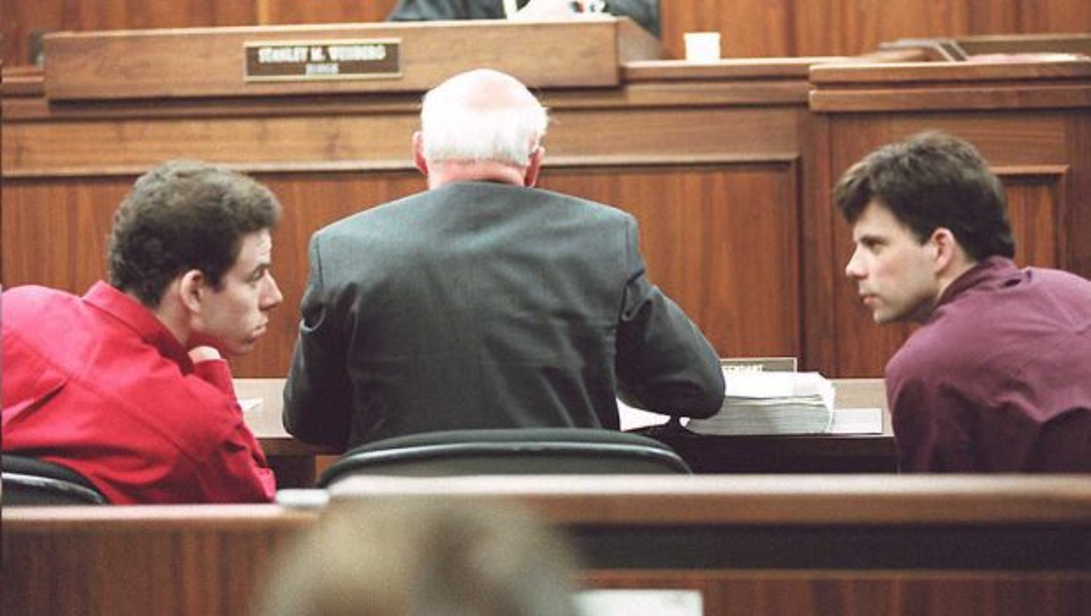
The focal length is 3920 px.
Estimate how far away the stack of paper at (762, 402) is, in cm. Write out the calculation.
Edges: (690, 419), (833, 418)
Actual span ≈ 23.1 cm
Apparent span = √((833 − 690)² + (419 − 418)²) = 143 px
Distance = focal length × actual span / apparent span = 3920 × 23.1 / 143 = 633.2 cm
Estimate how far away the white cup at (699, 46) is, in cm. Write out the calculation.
Edges: (684, 46), (721, 46)
Actual span ≈ 10.7 cm
Apparent span = 721 − 684 = 37 px
Distance = focal length × actual span / apparent span = 3920 × 10.7 / 37 = 1133.6 cm
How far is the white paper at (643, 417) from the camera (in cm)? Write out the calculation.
Edges: (617, 402), (670, 420)
Actual span ≈ 9.7 cm
Apparent span = √((670 − 617)² + (420 − 402)²) = 56 px
Distance = focal length × actual span / apparent span = 3920 × 9.7 / 56 = 679.0 cm
